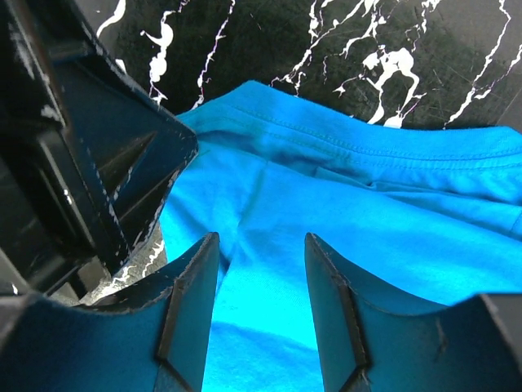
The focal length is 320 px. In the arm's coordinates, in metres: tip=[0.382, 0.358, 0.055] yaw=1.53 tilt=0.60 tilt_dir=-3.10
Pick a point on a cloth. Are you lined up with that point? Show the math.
Cloth: at (419, 206)
Where the gripper would land, going straight down: (263, 226)
Error right in the picture ~ 0.084 m
Error up in the picture ~ 0.008 m
Picture right, in the arm's axes = (cos(yaw), sin(yaw)) = (cos(1.53), sin(1.53)) = (0.041, 0.999)
Picture up, in the arm's axes = (-sin(yaw), cos(yaw)) = (-0.999, 0.041)
Move = error right * picture right + error up * picture up = 0.084 * (0.041, 0.999) + 0.008 * (-0.999, 0.041) = (-0.005, 0.084) m
Goal = tip + move = (0.382, 0.358) + (-0.005, 0.084) = (0.377, 0.442) m
Distance to move = sqrt((-0.005)**2 + 0.084**2) = 0.084 m
Lined up (within 0.02 m)? 0.084 >= 0.02, so no
